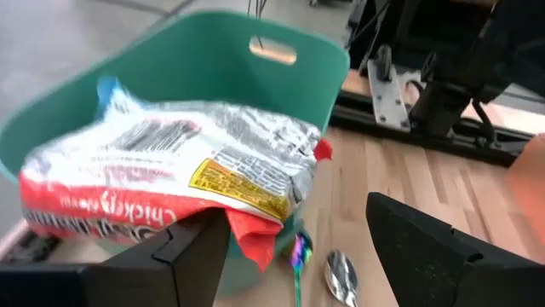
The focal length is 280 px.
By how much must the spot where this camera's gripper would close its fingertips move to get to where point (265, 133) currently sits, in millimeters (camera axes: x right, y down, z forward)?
(-14, -29, 14)

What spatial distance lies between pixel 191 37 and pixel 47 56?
2183 millimetres

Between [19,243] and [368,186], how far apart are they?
0.331 m

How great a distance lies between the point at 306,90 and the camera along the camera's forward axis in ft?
1.121

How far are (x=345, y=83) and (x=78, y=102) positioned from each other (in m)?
0.388

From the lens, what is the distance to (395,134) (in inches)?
15.14

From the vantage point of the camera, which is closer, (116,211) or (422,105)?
(116,211)

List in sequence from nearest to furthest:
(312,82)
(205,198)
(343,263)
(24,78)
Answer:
(205,198), (343,263), (312,82), (24,78)

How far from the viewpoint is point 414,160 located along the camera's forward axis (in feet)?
1.223

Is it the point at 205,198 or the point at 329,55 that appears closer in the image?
the point at 205,198

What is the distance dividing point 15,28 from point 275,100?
2656 millimetres

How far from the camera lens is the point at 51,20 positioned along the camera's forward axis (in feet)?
7.080

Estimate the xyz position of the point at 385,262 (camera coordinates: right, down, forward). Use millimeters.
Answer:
(37, 36, 92)

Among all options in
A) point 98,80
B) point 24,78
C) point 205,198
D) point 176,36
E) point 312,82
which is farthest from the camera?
point 24,78

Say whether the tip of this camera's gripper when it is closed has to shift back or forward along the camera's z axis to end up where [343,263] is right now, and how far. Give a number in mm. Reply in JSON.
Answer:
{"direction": "forward", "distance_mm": 132}

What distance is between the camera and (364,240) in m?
0.277

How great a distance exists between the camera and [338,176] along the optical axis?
33.2 centimetres

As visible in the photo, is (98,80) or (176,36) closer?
(98,80)

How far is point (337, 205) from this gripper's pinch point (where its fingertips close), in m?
0.204

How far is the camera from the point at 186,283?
6.5 centimetres

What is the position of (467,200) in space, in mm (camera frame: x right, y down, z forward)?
(237, 55, 337)

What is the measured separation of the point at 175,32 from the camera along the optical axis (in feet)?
0.939

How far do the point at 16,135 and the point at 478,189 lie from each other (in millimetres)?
458

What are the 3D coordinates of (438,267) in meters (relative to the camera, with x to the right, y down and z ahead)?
(0.040, 0.027, 0.066)

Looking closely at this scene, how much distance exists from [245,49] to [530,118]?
1.597 ft

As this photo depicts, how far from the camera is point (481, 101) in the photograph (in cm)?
33.5

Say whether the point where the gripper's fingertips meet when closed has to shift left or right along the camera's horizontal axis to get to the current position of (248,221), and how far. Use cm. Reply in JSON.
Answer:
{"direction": "left", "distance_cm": 1.8}
